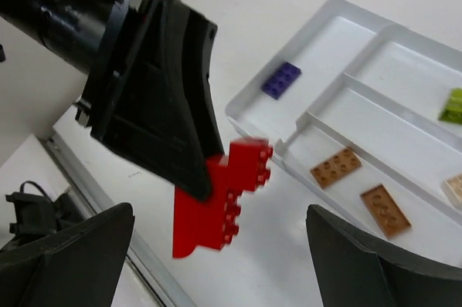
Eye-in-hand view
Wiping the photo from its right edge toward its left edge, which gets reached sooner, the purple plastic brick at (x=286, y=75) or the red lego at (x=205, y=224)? the purple plastic brick
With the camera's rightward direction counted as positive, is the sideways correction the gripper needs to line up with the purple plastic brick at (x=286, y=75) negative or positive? positive
